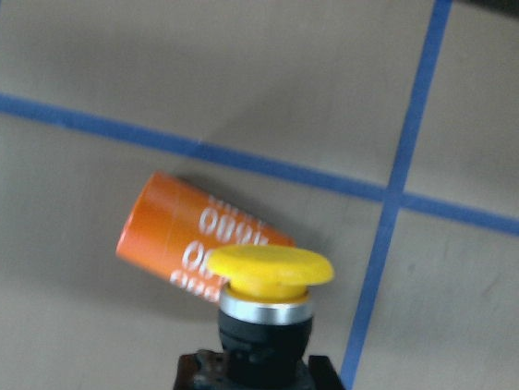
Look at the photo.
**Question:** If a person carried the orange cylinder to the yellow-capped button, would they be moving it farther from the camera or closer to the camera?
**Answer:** Closer.

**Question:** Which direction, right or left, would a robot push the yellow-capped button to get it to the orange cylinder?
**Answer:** Left.

